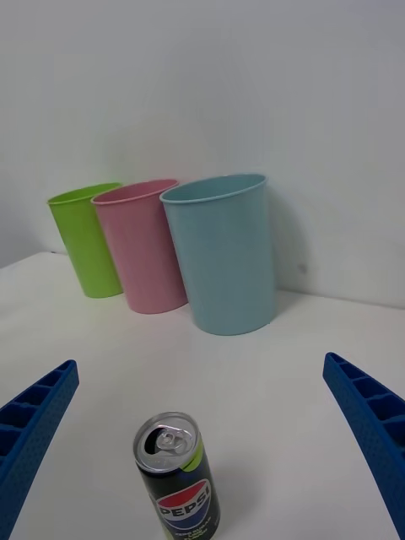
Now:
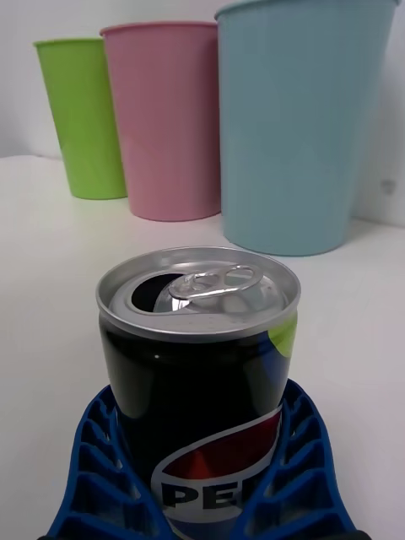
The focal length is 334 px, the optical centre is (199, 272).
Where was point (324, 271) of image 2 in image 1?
[257, 343]
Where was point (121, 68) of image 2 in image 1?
[108, 225]
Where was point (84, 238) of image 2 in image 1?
[98, 336]
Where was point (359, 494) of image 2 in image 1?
[246, 482]
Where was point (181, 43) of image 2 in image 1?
[143, 208]
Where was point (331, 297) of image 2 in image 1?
[257, 364]
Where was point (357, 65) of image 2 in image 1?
[245, 225]
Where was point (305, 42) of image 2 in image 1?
[211, 221]
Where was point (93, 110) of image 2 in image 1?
[92, 241]
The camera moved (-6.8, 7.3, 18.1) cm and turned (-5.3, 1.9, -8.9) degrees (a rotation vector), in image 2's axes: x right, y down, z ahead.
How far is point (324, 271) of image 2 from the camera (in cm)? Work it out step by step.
In image 1: (257, 343)
Lens distortion: small
Corrected for the turn = (257, 343) rotated by (5.3, -1.9, 8.9) degrees = (236, 318)
Parallax in x = 236 − 324 = -88 px
Pixels from centre = 236 − 199 = 37 px
Depth = (focal length × move right − pixels from centre × move ahead) ÷ parallax = (334 × (-6.8) − 37 × 18.1) ÷ (-88) = (-2271.2 − 669.7) ÷ (-88) = -2940.9 ÷ (-88) = 33.4 cm
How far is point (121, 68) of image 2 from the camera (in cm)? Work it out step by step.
In image 1: (108, 225)
Lens distortion: small
Corrected for the turn = (108, 225) rotated by (5.3, -1.9, 8.9) degrees = (105, 178)
Parallax in y = 178 − 68 = 110 px
Pixels from centre = 178 − 272 = -94 px
Depth = (focal length × move down − pixels from centre × move ahead) ÷ parallax = (334 × 7.3 − (-94) × 18.1) ÷ 110 = (2438.2 − (-1701.4)) ÷ 110 = 4139.6 ÷ 110 = 37.6 cm
